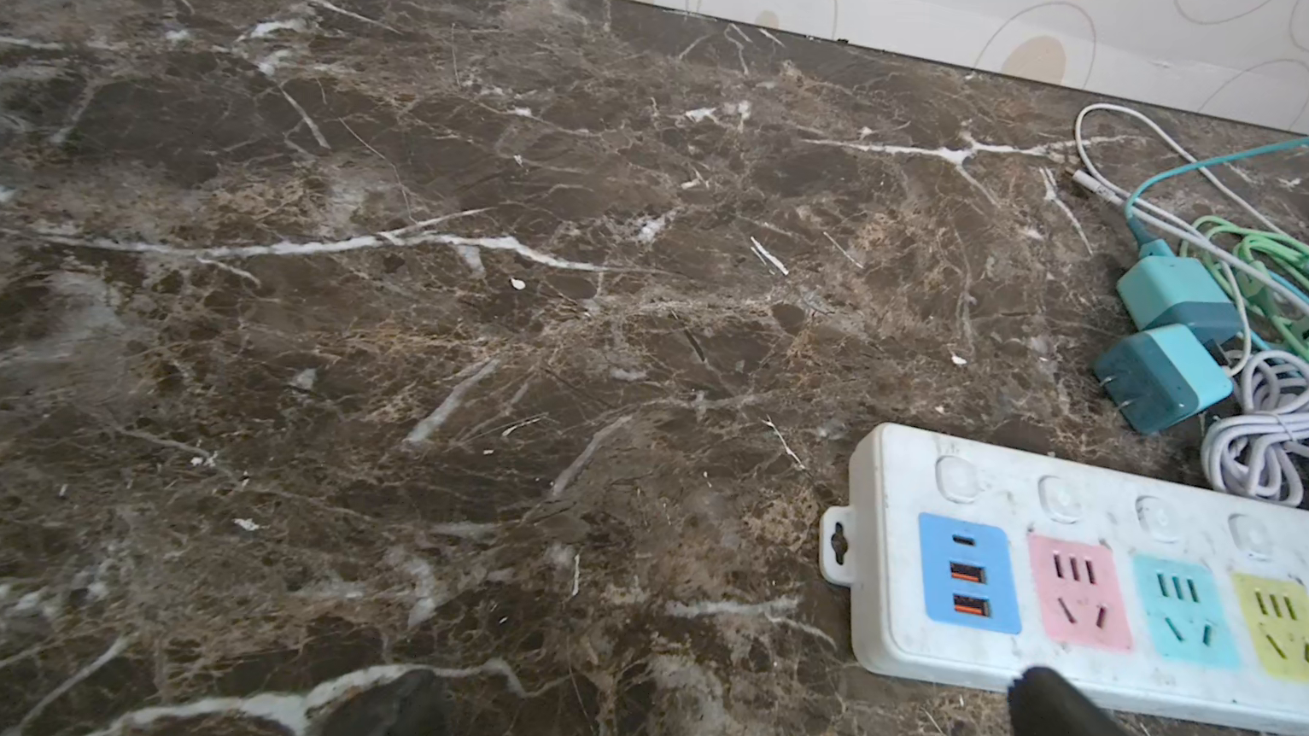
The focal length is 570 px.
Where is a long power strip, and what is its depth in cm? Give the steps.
Position in the image: (1201, 600)
Endpoints: (1176, 717), (1210, 490)
Size in the image = sqrt((1210 - 1176)**2 + (717 - 490)**2) = 230 px
Real size ~ 8.9 cm
Distance = focal length * real size / size in the image = 570 * 8.9 / 230 = 22.1 cm
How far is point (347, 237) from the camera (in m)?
0.24
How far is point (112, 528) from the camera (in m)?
0.17
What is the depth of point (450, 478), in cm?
20.1
